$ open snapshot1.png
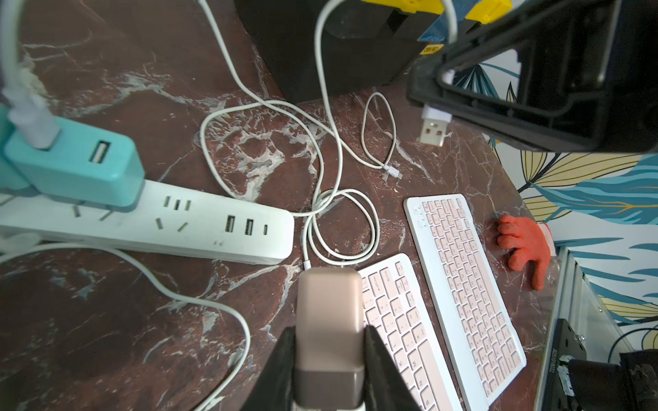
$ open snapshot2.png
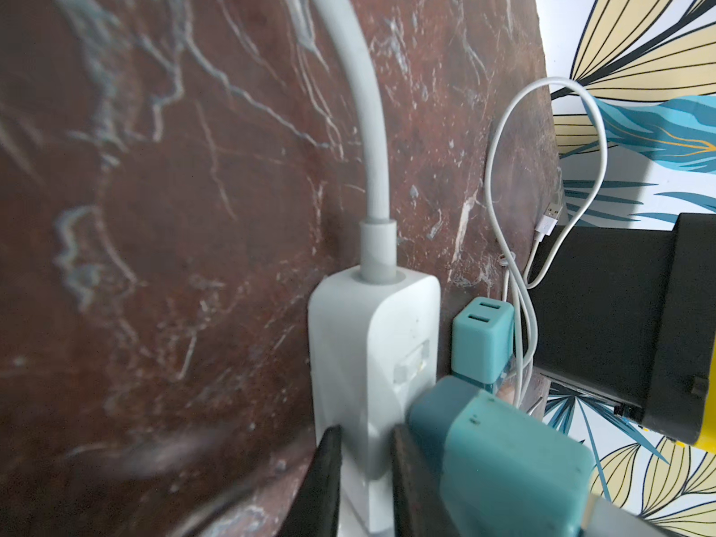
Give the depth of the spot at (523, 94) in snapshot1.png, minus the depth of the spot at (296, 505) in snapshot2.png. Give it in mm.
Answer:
54
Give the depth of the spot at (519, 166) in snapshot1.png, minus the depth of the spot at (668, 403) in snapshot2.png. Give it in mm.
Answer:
341
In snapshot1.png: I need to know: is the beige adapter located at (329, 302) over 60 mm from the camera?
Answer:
yes
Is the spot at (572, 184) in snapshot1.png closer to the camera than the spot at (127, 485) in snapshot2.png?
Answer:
no
